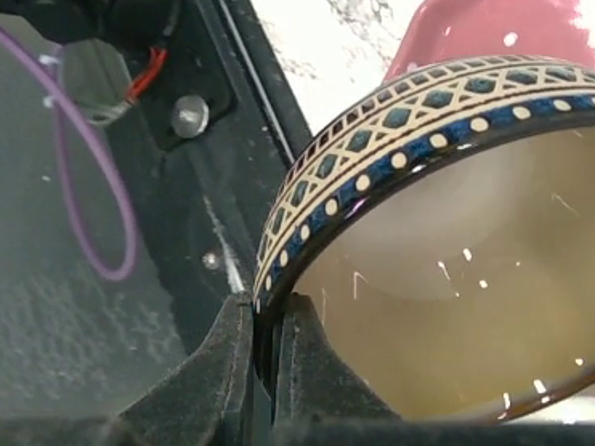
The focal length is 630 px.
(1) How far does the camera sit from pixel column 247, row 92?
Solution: 42.7 centimeters
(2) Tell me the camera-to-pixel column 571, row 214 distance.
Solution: 17.0 centimeters
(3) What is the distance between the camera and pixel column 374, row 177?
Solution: 10.7 centimeters
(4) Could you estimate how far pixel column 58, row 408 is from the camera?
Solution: 49.4 centimeters
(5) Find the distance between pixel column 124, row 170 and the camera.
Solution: 47.0 centimeters
